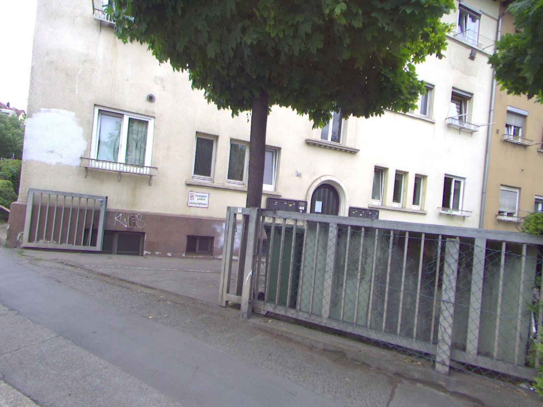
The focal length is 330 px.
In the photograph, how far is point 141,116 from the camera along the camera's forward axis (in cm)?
755

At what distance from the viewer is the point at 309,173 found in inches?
365

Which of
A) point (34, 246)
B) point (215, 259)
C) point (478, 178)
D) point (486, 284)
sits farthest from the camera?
point (478, 178)

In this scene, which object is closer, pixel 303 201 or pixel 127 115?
pixel 127 115

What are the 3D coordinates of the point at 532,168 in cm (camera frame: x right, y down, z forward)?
(1051, -137, 1338)

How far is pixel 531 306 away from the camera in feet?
8.77

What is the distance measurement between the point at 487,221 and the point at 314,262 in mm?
11662

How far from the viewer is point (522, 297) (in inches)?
108

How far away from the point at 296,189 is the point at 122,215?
14.3 ft

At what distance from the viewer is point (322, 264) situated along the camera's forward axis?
3.59 meters

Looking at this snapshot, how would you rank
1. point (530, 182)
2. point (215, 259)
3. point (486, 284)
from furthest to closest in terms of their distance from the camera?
point (530, 182) → point (215, 259) → point (486, 284)

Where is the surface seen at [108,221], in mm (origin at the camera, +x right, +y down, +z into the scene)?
(-3451, 377, 7134)

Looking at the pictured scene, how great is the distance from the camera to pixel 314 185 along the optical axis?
926cm

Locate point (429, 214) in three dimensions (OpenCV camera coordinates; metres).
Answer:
(5.34, 0.37, 11.24)

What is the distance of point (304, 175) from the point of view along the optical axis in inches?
363

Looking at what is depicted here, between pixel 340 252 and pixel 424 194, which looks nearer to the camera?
pixel 340 252

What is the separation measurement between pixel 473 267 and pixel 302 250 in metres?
1.73

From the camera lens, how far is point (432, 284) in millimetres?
3037

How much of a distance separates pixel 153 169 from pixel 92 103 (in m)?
1.76

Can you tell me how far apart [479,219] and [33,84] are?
13834mm

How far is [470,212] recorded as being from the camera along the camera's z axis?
11905 mm

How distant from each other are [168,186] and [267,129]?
420 centimetres
